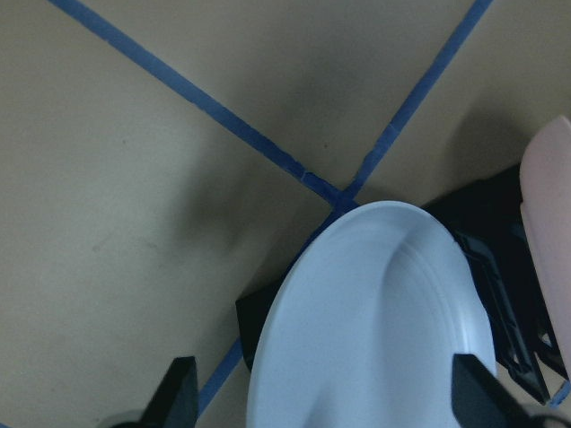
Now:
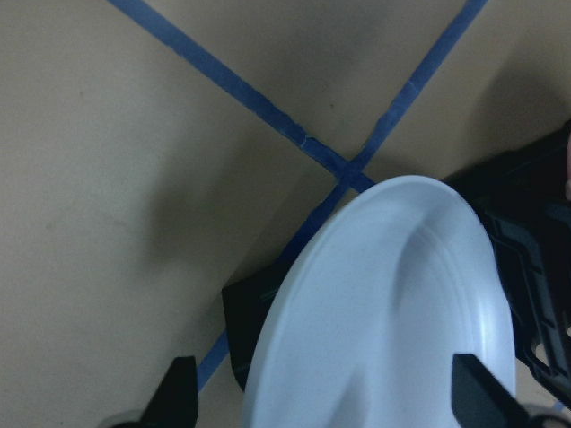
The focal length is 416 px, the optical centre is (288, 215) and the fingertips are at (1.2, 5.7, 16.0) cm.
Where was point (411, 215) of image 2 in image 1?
[393, 235]
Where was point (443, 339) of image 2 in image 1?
[428, 344]
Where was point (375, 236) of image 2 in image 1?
[361, 251]
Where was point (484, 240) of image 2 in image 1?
[460, 257]
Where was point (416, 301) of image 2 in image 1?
[400, 309]
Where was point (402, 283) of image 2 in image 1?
[388, 293]
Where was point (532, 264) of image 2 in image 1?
[494, 273]
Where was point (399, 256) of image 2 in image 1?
[385, 270]
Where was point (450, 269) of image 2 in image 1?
[432, 282]
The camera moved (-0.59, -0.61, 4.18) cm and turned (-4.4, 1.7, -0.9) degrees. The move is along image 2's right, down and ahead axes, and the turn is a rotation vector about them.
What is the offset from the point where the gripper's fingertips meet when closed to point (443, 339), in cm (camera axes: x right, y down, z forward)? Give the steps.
In image 1: (428, 344)
Lens distortion: small
With the camera's turn undone = (428, 344) rotated by (4.4, -1.7, 0.9) degrees = (410, 311)
Disparity in x = 410 - 443 = -33 px
Pixels from centre = 410 - 288 = 122 px
Depth = (focal length * move right - pixels from centre * move ahead) / disparity = (416 * (-0.59) - 122 * 4.18) / (-33) = (-245.44 - 509.96) / (-33) = -755.4 / (-33) = 22.9 cm
Right of the camera = (x - centre x) * depth / focal length = (443 - 288) * 22.9 / 416 = 8.5 cm
Down from the camera = (y - centre y) * depth / focal length = (339 - 215) * 22.9 / 416 = 6.8 cm
Offset = (right, down, depth) - fingertips = (8.5, 6.8, 22.9) - (1.2, 5.7, 16.0) = (7.3, 1.1, 6.9) cm
Would closing now pinch that exact spot? no
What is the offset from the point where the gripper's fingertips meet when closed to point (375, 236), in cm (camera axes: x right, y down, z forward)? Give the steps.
In image 1: (361, 251)
Lens distortion: small
With the camera's turn undone = (361, 251) rotated by (4.4, -1.7, 0.9) degrees = (348, 220)
Disparity in x = 348 - 375 = -27 px
Pixels from centre = 348 - 288 = 60 px
Depth = (focal length * move right - pixels from centre * move ahead) / disparity = (416 * (-0.59) - 60 * 4.18) / (-27) = (-245.44 - 250.8) / (-27) = -496.24 / (-27) = 18.4 cm
Right of the camera = (x - centre x) * depth / focal length = (375 - 288) * 18.4 / 416 = 3.8 cm
Down from the camera = (y - centre y) * depth / focal length = (236 - 215) * 18.4 / 416 = 0.9 cm
Offset = (right, down, depth) - fingertips = (3.8, 0.9, 18.4) - (1.2, 5.7, 16.0) = (2.6, -4.8, 2.4) cm
Would closing now pinch that exact spot? no
